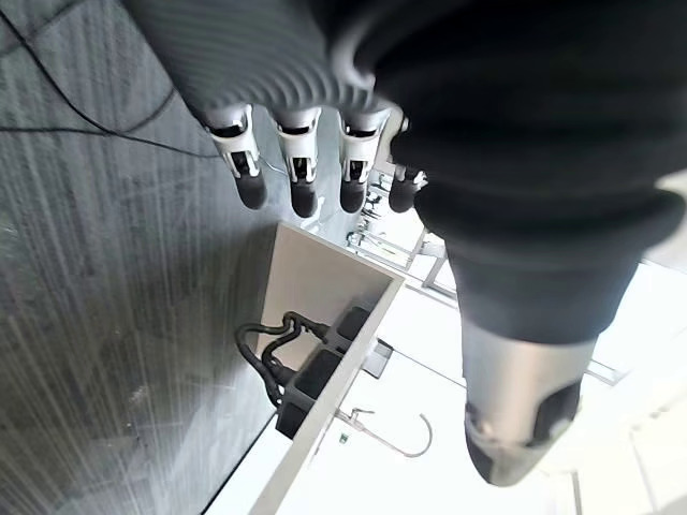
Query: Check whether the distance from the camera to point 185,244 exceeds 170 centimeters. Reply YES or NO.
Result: NO.
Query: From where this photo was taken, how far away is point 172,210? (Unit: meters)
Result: 1.102
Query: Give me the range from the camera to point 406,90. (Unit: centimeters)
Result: 6.1
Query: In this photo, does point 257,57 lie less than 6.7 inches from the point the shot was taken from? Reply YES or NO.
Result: YES.
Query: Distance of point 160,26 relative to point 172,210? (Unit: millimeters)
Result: 1183
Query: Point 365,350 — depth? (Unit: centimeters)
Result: 120.2
